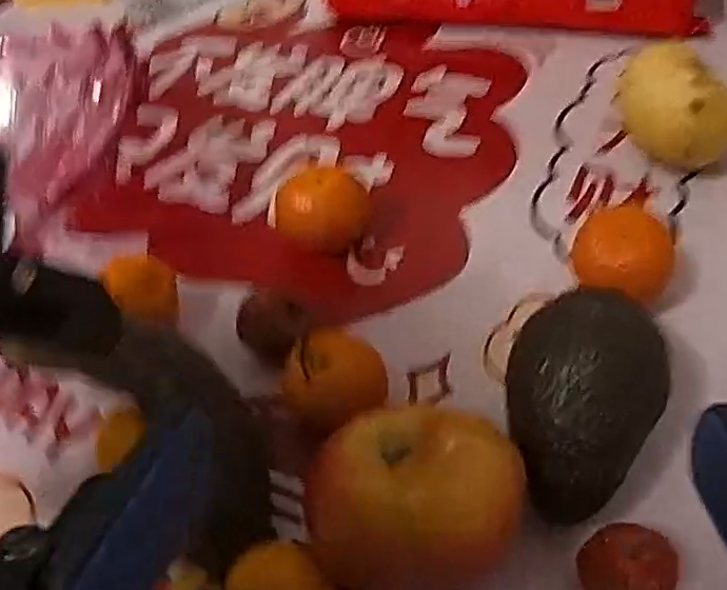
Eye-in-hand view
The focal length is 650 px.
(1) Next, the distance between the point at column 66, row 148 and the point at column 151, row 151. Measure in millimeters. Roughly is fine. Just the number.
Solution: 58
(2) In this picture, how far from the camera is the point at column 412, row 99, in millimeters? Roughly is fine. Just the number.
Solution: 386
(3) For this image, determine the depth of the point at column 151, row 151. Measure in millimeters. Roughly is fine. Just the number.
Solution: 387
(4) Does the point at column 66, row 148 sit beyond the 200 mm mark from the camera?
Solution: Yes.
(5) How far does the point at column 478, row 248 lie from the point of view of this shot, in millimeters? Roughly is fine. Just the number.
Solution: 296
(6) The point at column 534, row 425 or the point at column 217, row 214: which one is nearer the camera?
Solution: point at column 534, row 425
